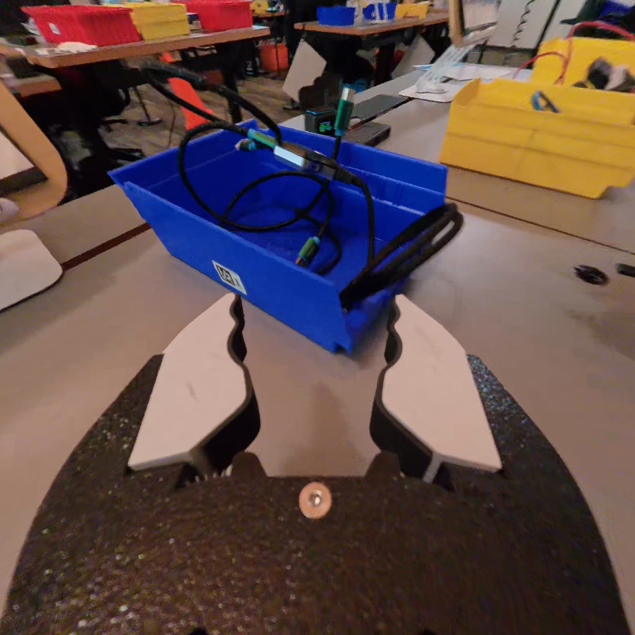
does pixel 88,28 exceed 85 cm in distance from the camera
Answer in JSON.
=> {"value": true}
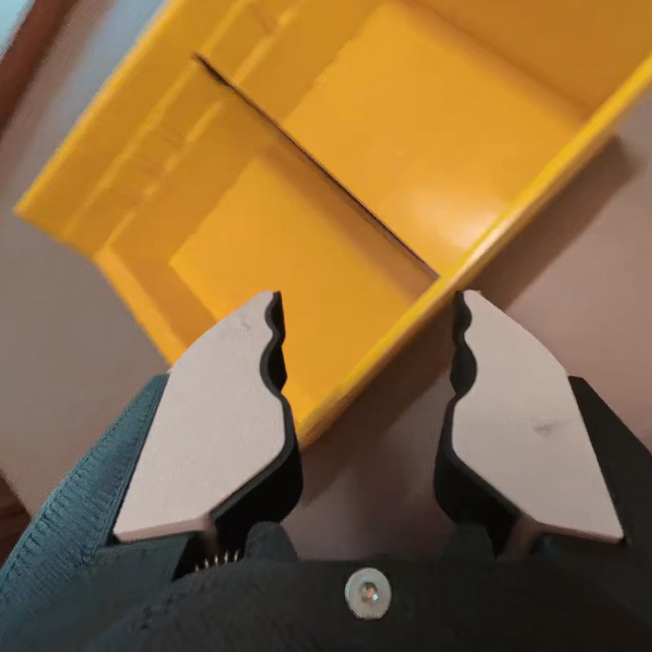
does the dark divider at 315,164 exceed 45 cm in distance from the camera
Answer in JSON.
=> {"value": false}
